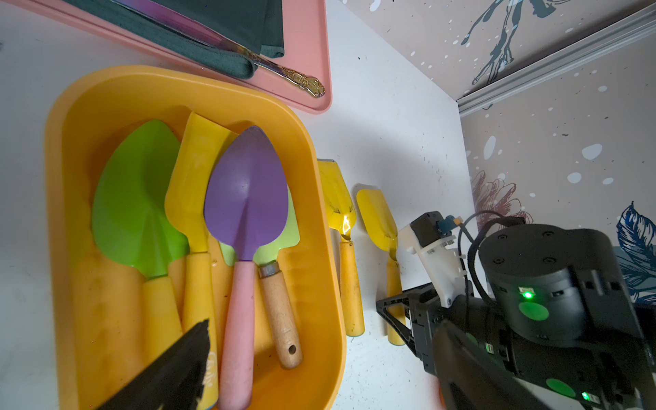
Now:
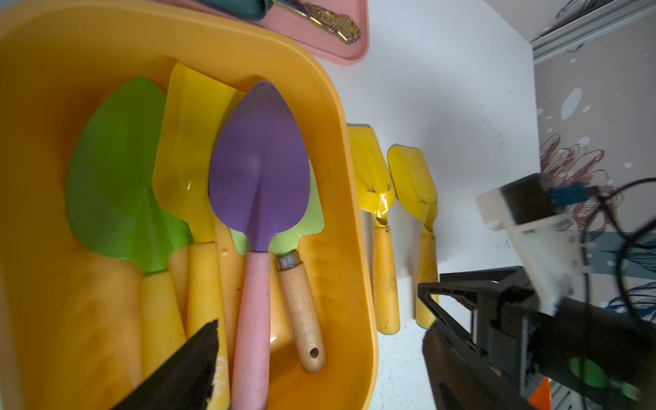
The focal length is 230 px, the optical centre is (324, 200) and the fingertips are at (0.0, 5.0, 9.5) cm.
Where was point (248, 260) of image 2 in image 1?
[236, 268]
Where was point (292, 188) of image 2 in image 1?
[273, 208]
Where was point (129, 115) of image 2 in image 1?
[146, 148]
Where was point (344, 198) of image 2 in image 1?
[316, 217]
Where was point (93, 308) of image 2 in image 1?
[101, 308]
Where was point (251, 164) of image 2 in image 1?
[241, 189]
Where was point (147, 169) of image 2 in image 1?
[155, 191]
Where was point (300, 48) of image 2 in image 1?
[278, 101]
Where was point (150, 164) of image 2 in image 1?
[161, 187]
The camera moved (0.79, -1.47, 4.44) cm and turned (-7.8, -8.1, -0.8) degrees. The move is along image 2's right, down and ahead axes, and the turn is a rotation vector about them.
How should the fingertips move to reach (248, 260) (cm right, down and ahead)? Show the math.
Match in image 1: (236, 268)
Lens distortion: small, but non-square pixels can throw off triangulation
Depth by eye: about 16.6 cm
Right of the camera: about -5.4 cm
Down from the camera: about 4.1 cm
From the fingertips = (right, down, depth) - fingertips = (-5.4, 4.1, 16.6) - (0.0, 5.0, 9.5) = (-5.4, -0.9, 7.1) cm
Would closing now pinch that exact spot? no
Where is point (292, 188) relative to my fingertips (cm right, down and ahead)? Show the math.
Match in image 1: (273, 208)
Lens distortion: small, but non-square pixels can throw off triangulation
Depth by eye: about 17.2 cm
Right of the camera = (x - centre x) * depth / focal length = (292 - 324) * 17.2 / 230 = -2.4 cm
Down from the camera = (y - centre y) * depth / focal length = (188 - 200) * 17.2 / 230 = -0.9 cm
From the fingertips = (right, down, depth) - fingertips = (-2.4, -0.9, 17.2) - (0.0, 5.0, 9.5) = (-2.4, -5.9, 7.7) cm
Would closing now pinch that exact spot? no
